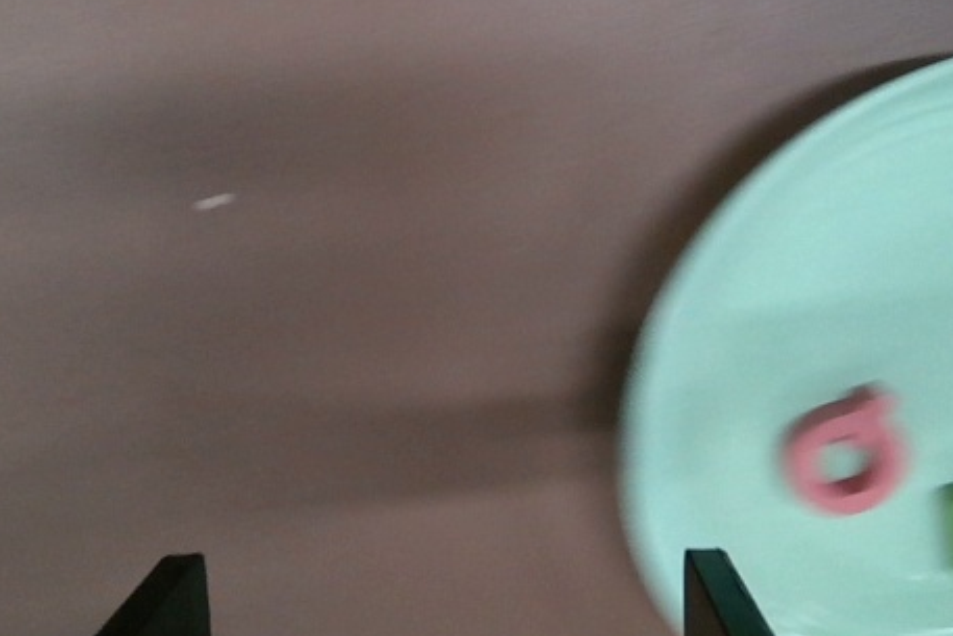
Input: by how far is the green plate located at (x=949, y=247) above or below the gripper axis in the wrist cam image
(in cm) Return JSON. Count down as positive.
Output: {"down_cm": -6.0}
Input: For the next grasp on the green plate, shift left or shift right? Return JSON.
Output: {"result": "right"}
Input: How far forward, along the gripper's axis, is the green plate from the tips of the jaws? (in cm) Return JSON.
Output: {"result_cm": 5.4}
